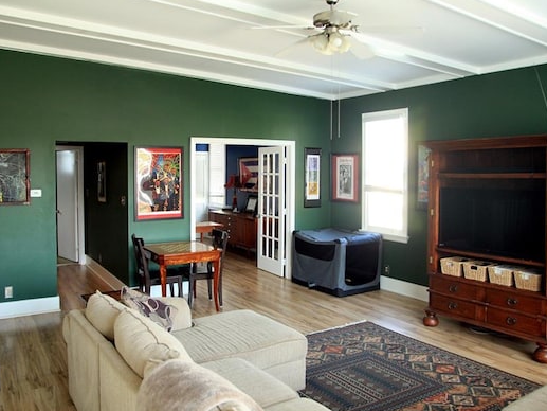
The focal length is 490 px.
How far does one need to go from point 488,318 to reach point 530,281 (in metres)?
0.53

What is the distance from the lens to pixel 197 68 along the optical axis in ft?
19.0

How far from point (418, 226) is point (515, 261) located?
171cm

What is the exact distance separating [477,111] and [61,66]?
464 centimetres

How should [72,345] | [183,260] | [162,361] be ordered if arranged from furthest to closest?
[183,260] > [72,345] > [162,361]

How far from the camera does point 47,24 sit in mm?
3913

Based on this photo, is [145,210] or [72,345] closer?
[72,345]

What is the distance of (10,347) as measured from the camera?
4.28m

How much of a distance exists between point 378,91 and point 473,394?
4.25 metres

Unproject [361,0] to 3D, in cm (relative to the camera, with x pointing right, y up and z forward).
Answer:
(61, 143, 343)

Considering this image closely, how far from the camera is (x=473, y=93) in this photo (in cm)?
560

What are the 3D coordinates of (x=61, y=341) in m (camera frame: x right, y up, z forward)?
(-1.96, -1.26, 4.46)

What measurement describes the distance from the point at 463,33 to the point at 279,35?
156 centimetres

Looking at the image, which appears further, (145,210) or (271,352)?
(145,210)

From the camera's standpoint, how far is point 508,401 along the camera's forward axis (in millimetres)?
3477

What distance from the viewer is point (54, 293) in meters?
5.39

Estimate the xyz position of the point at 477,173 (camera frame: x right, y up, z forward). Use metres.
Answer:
(2.02, 0.32, 4.91)

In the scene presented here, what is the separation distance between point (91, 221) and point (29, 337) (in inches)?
130

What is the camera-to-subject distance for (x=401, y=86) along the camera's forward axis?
6378 millimetres

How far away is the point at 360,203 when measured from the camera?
7.05 metres

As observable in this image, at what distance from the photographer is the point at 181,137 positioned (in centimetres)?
615

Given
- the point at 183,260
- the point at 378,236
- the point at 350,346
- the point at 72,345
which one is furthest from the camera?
the point at 378,236

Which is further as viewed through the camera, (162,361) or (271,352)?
(271,352)
